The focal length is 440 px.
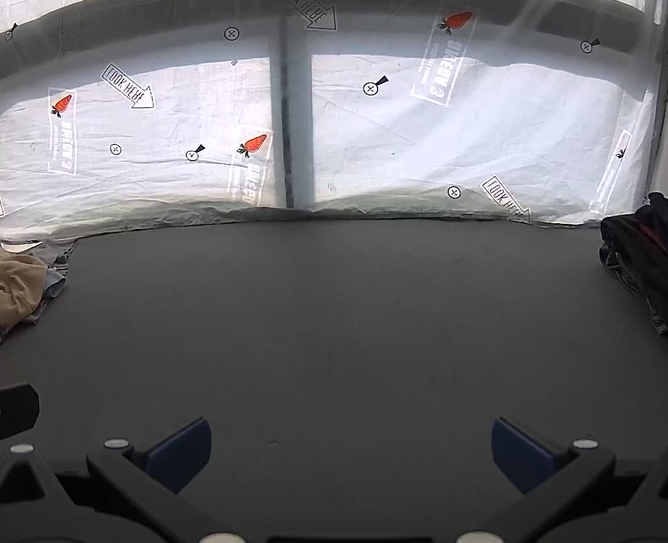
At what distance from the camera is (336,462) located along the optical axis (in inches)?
16.48

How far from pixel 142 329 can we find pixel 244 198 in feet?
1.417

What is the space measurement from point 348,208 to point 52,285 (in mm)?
640

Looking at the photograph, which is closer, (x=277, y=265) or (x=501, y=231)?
(x=277, y=265)

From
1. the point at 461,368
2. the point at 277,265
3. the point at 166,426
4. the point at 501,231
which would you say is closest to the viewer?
the point at 166,426

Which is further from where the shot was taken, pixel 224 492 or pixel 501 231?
pixel 501 231

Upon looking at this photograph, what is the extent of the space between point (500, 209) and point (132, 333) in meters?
0.802

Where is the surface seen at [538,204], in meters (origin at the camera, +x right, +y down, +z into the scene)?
(0.471, -0.163, 0.933)

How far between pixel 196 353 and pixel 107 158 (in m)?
0.607

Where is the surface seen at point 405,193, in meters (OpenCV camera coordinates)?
(0.156, -0.174, 0.948)

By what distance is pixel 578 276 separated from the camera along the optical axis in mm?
739

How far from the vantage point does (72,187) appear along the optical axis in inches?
36.54

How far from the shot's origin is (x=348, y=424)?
0.463 meters

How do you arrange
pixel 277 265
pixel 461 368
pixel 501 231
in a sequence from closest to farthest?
pixel 461 368 → pixel 277 265 → pixel 501 231

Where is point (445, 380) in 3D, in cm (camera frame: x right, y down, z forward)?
(13.8, 13.4, 51.8)

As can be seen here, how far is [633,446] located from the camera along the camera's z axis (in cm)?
39.5

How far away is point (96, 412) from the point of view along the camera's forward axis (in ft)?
1.554

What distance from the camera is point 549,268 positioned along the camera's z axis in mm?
764

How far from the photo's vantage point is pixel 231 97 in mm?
840

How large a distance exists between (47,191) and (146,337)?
0.619m

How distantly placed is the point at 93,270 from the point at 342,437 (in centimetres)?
64.3

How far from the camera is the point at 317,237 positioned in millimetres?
887

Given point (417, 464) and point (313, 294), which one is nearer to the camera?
point (417, 464)
